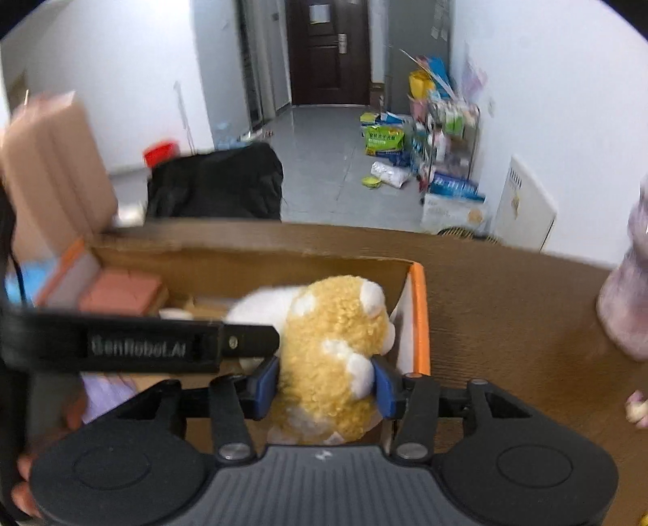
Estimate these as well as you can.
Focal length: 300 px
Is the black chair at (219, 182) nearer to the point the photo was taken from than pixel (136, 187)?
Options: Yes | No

Yes

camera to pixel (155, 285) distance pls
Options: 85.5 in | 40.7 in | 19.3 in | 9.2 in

9.2 in

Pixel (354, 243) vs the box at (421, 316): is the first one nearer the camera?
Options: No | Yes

No

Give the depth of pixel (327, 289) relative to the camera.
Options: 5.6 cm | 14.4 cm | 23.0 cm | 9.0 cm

14.4 cm

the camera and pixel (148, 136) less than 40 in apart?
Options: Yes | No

No

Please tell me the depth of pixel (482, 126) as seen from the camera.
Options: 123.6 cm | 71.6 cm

123.6 cm

